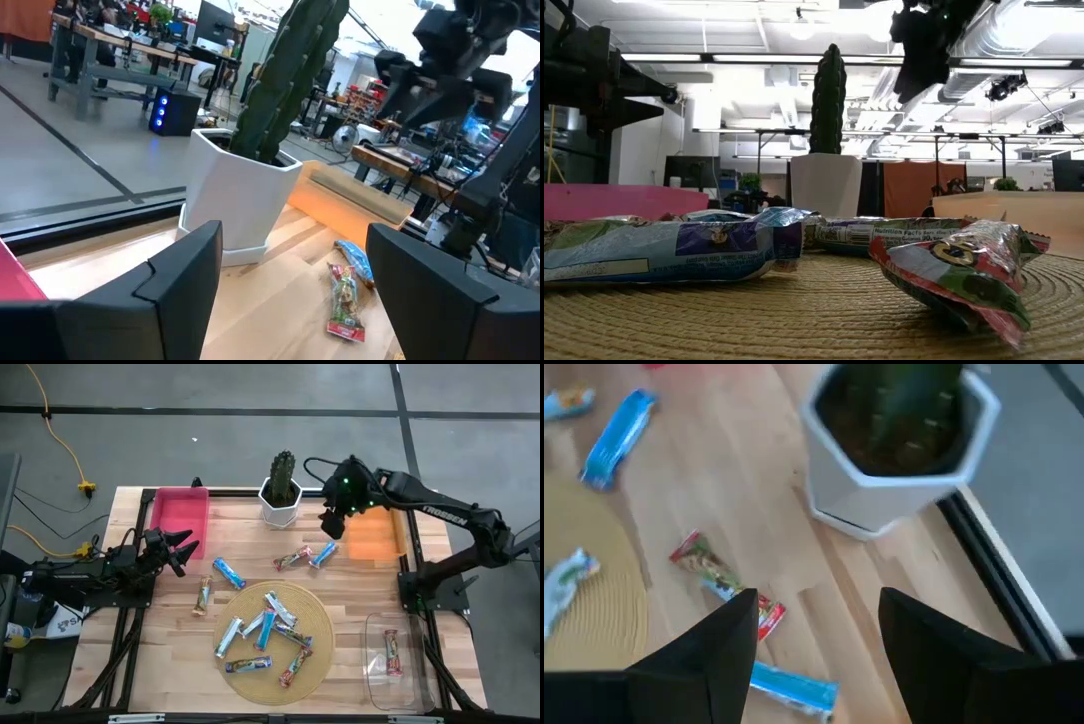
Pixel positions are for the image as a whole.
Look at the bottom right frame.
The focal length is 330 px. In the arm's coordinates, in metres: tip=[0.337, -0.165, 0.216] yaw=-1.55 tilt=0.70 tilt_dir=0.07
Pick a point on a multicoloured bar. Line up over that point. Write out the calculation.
Multicoloured bar: pixel (725, 579)
Spot straight below the gripper: (808, 636)
Gap right in the image ≈ -0.082 m
Gap up in the image ≈ 0.054 m
Image right, in the arm's axes = (cos(yaw), sin(yaw)) = (cos(-1.55), sin(-1.55)) = (0.021, -1.000)
Image up, in the arm's axes = (-sin(yaw), cos(yaw)) = (1.000, 0.021)
Move = gap right × image right + gap up × image up = -0.082 × (0.021, -1.000) + 0.054 × (1.000, 0.021) = (0.052, 0.083) m
Target = tip + move = (0.337, -0.165) + (0.052, 0.083) = (0.389, -0.082) m
Length of the move = √(0.052² + 0.083²) = 0.098 m
Already lined up (within 0.02 m)? 0.098 ≥ 0.02, so no
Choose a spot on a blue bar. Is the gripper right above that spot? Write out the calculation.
Blue bar: pixel (793, 689)
Spot straight below the gripper: (808, 636)
Gap right in the image ≈ -0.015 m
Gap up in the image ≈ -0.047 m
Image right, in the arm's axes = (cos(yaw), sin(yaw)) = (cos(-1.55), sin(-1.55)) = (0.021, -1.000)
Image up, in the arm's axes = (-sin(yaw), cos(yaw)) = (1.000, 0.021)
Move = gap right × image right + gap up × image up = -0.015 × (0.021, -1.000) + (-0.047) × (1.000, 0.021) = (-0.047, 0.014) m
Target = tip + move = (0.337, -0.165) + (-0.047, 0.014) = (0.290, -0.151) m
Length of the move = √((-0.047)² + 0.014²) = 0.049 m
Lined up (within 0.02 m)? 0.049 ≥ 0.02, so no
